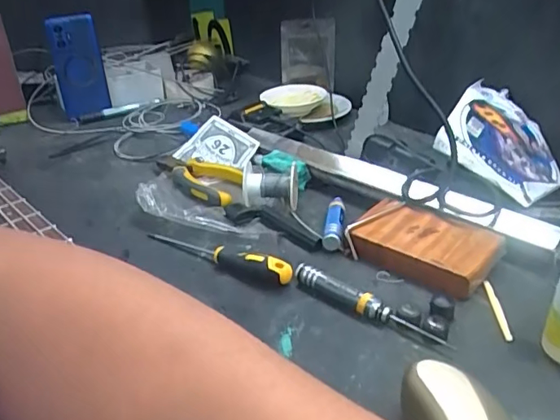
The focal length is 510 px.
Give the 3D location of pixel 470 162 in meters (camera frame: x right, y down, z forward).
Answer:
(0.190, -0.048, 0.526)

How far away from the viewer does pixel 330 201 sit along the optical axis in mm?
573

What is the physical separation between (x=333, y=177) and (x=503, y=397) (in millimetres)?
306

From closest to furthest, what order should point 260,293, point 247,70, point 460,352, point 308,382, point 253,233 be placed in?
point 308,382
point 460,352
point 260,293
point 253,233
point 247,70

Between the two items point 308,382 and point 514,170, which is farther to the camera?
point 514,170

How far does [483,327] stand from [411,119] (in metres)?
0.425

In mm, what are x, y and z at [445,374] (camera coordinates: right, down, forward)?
(99, 98, 315)

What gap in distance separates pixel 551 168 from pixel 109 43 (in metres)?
0.804

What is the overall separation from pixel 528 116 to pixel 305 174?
0.860ft

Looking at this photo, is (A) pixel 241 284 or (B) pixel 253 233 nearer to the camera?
(A) pixel 241 284

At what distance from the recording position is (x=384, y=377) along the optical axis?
37.5cm

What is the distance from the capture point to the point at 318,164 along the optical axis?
24.25 inches

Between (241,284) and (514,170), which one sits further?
(514,170)

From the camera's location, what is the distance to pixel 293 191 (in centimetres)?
55.9

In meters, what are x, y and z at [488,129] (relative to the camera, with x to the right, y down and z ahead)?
(0.219, -0.084, 0.556)

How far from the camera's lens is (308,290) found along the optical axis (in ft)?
1.490

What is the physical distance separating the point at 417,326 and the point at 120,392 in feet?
0.864

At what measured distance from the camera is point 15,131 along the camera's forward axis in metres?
0.853

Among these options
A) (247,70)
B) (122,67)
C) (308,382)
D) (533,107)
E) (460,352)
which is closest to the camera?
(308,382)

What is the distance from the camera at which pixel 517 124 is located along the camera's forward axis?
23.20 inches

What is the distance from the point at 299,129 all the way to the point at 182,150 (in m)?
0.169

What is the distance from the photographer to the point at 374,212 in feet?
1.698

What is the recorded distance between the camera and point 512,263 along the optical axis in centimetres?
47.3
